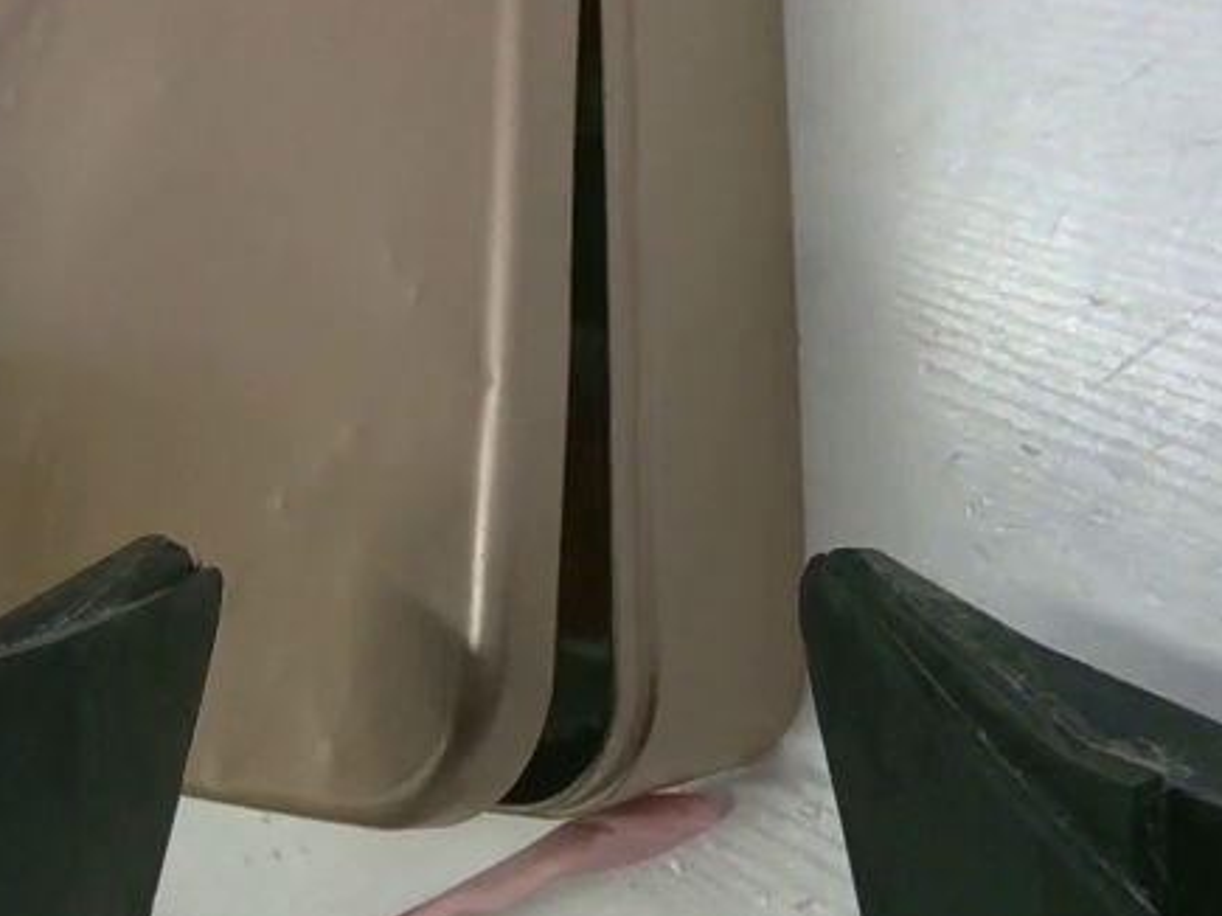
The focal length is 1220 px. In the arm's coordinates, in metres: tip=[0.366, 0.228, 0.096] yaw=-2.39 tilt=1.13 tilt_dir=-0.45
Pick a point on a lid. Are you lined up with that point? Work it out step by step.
Lid: at (259, 276)
Where the gripper would land if lowered straight down: (585, 568)
Offset right in the image ≈ -0.058 m
Offset up in the image ≈ 0.046 m
Image right, in the arm's axes = (cos(yaw), sin(yaw)) = (cos(-2.39), sin(-2.39)) = (-0.731, -0.683)
Image up, in the arm's axes = (-sin(yaw), cos(yaw)) = (0.683, -0.731)
Move = offset right × image right + offset up × image up = -0.058 × (-0.731, -0.683) + 0.046 × (0.683, -0.731) = (0.074, 0.006) m
Goal = tip + move = (0.366, 0.228) + (0.074, 0.006) = (0.440, 0.234) m
Distance to move = √(0.074² + 0.006²) = 0.074 m
Lined up (within 0.02 m)? 0.074 ≥ 0.02, so no
